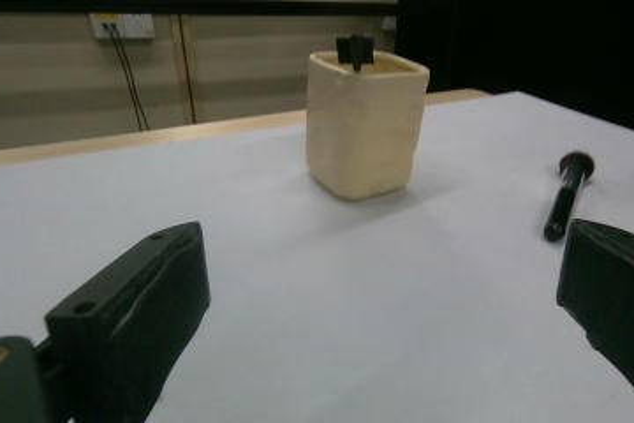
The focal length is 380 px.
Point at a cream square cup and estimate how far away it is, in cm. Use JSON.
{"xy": [367, 103], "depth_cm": 28.0}
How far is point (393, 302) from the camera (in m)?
0.240
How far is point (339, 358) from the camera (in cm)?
20.3
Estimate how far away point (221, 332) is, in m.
0.210
